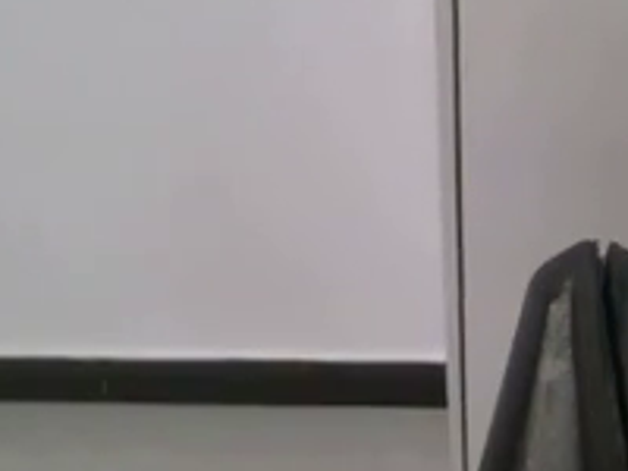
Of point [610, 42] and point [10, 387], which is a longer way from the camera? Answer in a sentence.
The more distant is point [10, 387].
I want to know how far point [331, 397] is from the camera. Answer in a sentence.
I'd say 119.3 cm.
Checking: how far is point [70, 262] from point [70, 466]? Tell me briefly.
roughly 24.2 cm
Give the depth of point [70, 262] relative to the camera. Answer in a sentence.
It's about 111.3 cm away.
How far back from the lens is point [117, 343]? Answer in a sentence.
Point [117, 343] sits about 118.6 cm away.
